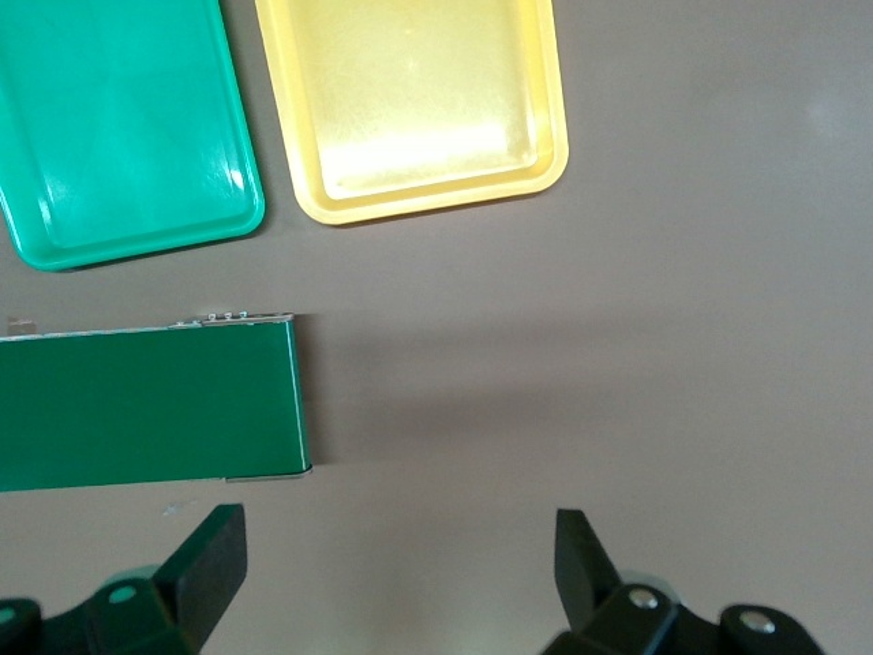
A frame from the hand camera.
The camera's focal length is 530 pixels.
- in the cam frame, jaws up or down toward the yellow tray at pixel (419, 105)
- up
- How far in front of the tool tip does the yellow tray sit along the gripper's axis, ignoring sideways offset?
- 377 millimeters
